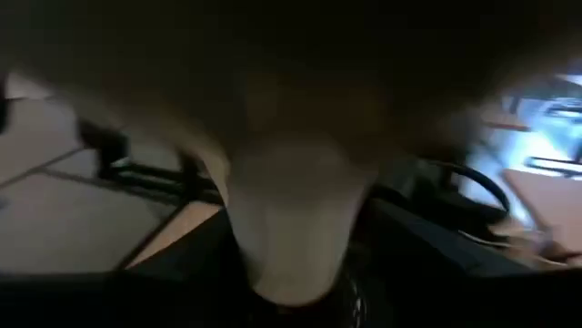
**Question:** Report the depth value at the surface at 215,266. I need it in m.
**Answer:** I'd estimate 0.070 meters.

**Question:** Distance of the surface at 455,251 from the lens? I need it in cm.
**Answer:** About 6.5 centimeters from the camera.

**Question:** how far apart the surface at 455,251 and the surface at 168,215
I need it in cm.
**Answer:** Just about 68.5 centimeters.

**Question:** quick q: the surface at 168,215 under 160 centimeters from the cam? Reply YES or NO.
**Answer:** YES.

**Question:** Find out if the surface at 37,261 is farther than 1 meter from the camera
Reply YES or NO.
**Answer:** NO.

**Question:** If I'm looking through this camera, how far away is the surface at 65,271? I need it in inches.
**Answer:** The depth is 20.3 inches.

